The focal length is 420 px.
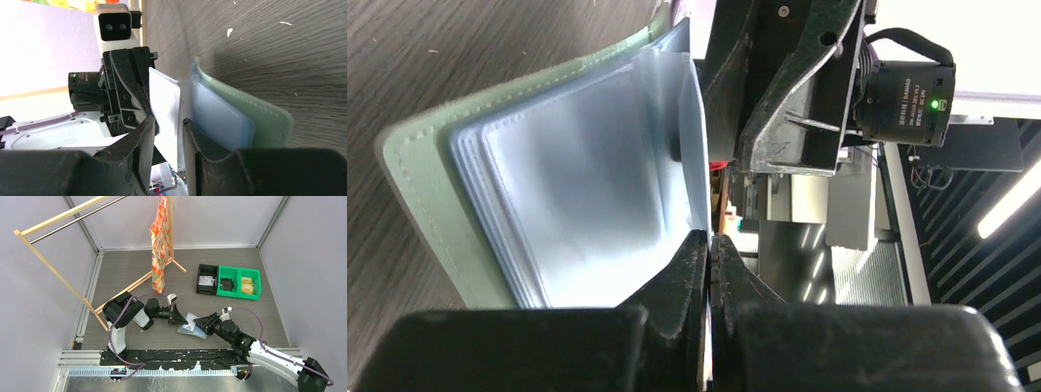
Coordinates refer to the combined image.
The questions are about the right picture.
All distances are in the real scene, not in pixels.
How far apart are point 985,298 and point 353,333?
3.862m

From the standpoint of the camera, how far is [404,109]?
126mm

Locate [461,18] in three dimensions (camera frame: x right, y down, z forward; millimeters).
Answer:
(-80, -61, 147)

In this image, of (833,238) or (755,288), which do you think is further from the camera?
(833,238)

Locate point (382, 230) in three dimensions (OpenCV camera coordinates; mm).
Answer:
(-87, 9, 122)

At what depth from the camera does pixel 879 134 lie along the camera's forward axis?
28.4cm

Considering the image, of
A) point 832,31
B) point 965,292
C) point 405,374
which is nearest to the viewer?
point 405,374

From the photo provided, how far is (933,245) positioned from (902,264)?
0.567m

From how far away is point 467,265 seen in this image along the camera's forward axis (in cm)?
11.3

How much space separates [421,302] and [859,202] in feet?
3.170

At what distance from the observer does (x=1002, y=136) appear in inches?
33.99

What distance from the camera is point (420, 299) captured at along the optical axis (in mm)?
137

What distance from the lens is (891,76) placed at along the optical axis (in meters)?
0.273

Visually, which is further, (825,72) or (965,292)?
(965,292)

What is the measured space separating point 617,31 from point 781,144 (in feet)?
0.631

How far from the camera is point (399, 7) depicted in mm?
121

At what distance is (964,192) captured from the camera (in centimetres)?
359.3

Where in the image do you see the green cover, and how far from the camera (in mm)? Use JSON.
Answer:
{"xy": [413, 171], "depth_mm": 94}
